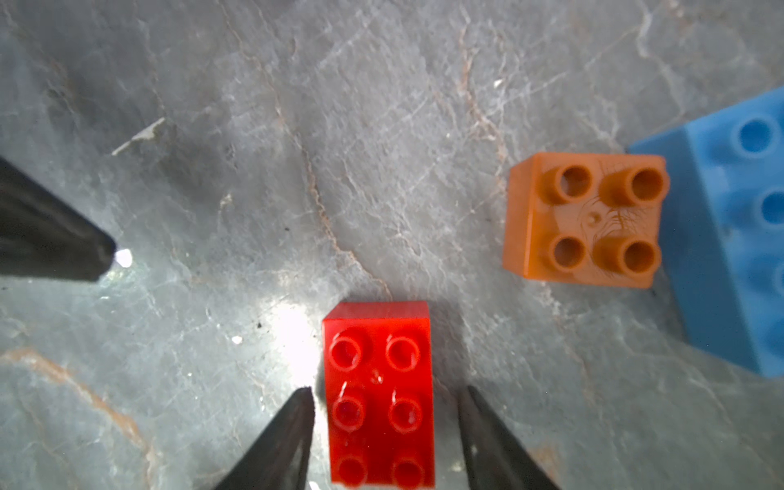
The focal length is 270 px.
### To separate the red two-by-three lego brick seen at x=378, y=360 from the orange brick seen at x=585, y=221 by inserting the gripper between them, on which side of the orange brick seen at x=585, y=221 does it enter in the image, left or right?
left

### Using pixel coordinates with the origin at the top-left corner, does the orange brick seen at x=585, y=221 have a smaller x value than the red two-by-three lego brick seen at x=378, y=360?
no

